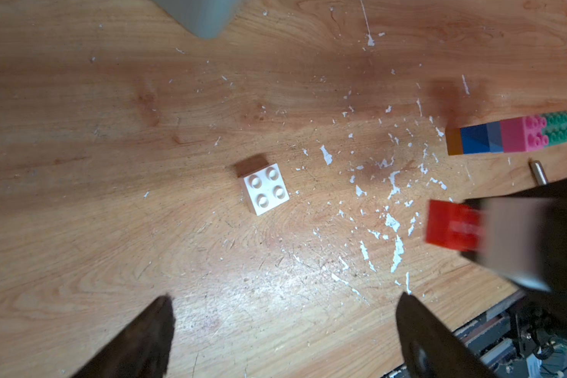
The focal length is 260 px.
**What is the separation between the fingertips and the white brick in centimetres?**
12.4

